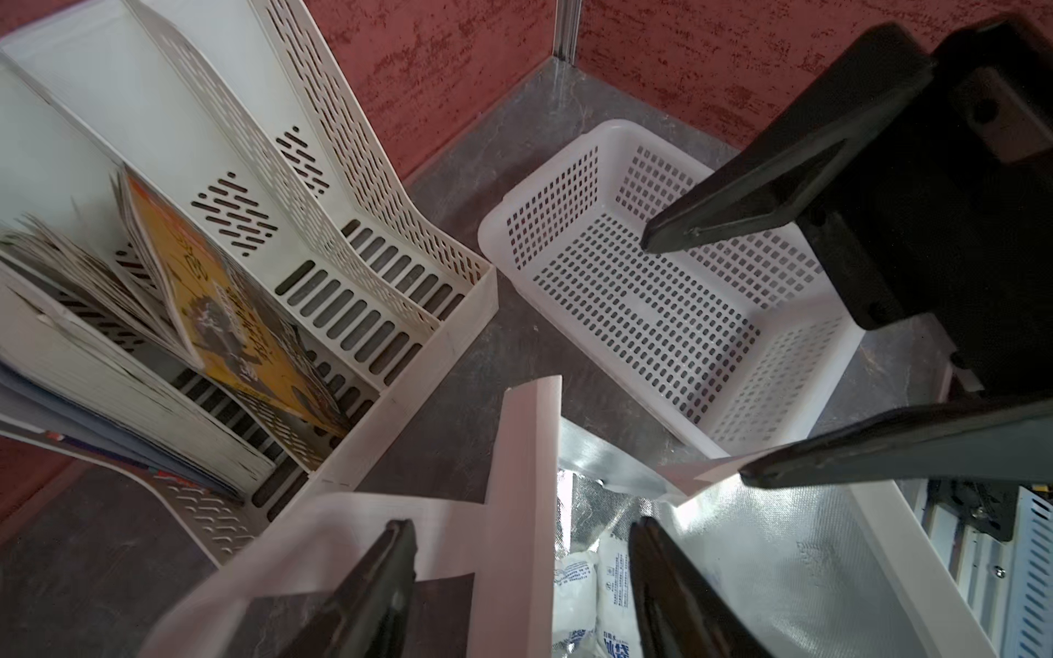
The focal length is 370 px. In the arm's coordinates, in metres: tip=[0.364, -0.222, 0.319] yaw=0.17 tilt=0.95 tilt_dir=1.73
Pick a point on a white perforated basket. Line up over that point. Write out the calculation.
White perforated basket: at (722, 330)
Where the gripper would land: (517, 532)
Gap right in the picture ≈ 0.253 m
Gap up in the picture ≈ 0.209 m
Picture right, in the arm's axes = (cos(yaw), sin(yaw)) = (cos(0.17), sin(0.17)) = (0.986, 0.169)
Picture up, in the arm's axes = (-sin(yaw), cos(yaw)) = (-0.169, 0.986)
Move = gap right × picture right + gap up × picture up = 0.253 × (0.986, 0.169) + 0.209 × (-0.169, 0.986) = (0.214, 0.249) m
New position = tip + move = (0.364, -0.222) + (0.214, 0.249) = (0.578, 0.027) m
Length of the move = √(0.214² + 0.249²) = 0.328 m
Lined up already (within 0.02 m)? 0.328 ≥ 0.02, so no
